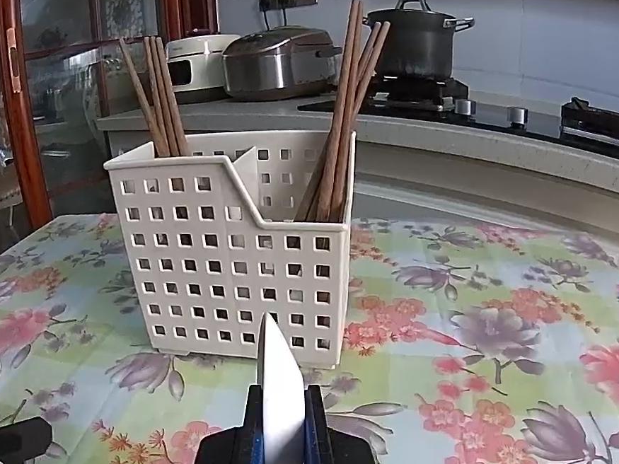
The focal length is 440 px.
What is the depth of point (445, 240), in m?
0.480
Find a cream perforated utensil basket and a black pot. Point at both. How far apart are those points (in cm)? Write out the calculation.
Cream perforated utensil basket: pixel (216, 246), depth ~ 26.3 cm
Black pot: pixel (421, 35), depth ~ 78.2 cm
Gap across the image ~ 62.4 cm
Depth gap = 78.2 - 26.3 = 51.9 cm
Total distance = sqrt(gap across the image**2 + depth gap**2) = sqrt(62.4**2 + 51.9**2) = 81.2 cm
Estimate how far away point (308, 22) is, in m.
1.280
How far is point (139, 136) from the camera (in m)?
1.181
